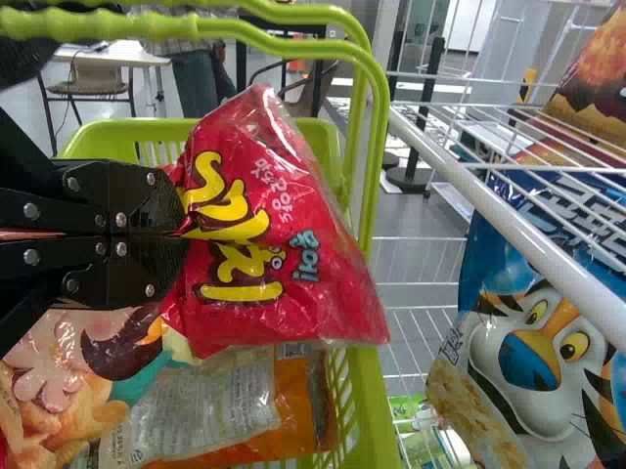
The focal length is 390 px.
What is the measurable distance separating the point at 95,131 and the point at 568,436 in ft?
1.509

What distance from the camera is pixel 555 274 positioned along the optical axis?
0.146m

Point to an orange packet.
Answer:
(289,397)

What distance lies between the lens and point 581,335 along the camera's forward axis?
0.915 feet

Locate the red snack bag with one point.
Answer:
[303, 264]

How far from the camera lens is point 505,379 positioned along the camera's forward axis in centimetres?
31.9

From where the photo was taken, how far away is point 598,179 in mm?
295

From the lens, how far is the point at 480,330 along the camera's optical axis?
0.353 metres

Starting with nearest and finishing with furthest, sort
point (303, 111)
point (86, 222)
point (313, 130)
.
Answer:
point (86, 222) < point (313, 130) < point (303, 111)

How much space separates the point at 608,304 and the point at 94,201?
16.7cm

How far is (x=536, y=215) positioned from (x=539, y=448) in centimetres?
18.4

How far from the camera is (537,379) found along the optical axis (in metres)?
0.296

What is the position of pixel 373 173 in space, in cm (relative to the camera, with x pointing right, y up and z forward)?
(3.3, 3.5, 22.6)

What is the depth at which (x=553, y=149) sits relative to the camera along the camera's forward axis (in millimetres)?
346

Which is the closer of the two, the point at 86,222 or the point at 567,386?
the point at 86,222

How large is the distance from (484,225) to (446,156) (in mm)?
165

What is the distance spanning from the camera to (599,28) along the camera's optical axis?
0.334 m

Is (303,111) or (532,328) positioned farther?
(303,111)

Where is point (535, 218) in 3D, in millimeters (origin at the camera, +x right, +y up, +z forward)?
(186, 12, 327)
